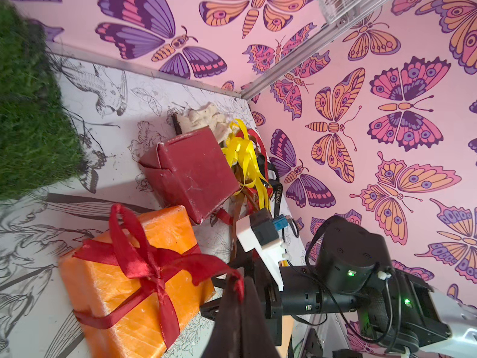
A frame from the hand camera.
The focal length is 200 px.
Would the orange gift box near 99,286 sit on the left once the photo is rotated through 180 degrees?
no
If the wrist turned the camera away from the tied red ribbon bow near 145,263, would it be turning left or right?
right
